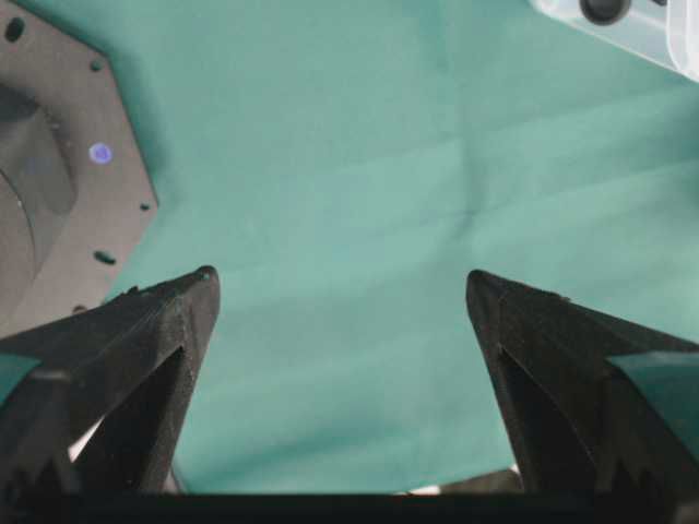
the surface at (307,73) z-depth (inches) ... 15.0
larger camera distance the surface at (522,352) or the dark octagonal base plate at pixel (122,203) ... dark octagonal base plate at pixel (122,203)
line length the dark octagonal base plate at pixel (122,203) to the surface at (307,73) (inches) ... 5.0
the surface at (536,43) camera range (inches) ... 15.4
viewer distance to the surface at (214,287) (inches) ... 6.4
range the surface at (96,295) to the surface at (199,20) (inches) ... 6.7
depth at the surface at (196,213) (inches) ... 16.1
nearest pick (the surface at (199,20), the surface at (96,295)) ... surface at (199,20)
